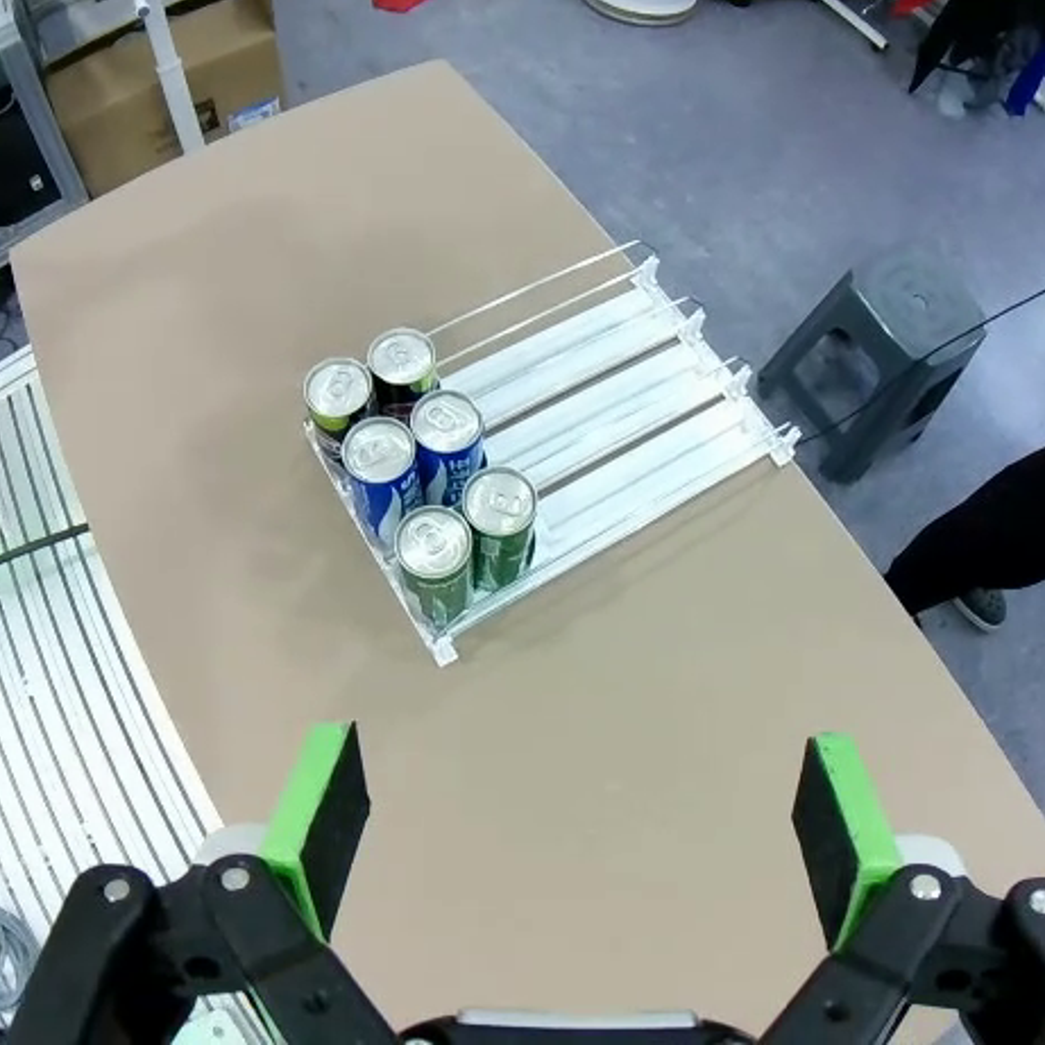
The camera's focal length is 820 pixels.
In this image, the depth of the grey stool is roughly 146 centimetres.
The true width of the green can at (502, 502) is 4 centimetres.
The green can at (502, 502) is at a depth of 55 centimetres.
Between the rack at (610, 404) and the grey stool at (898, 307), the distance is 99 centimetres.
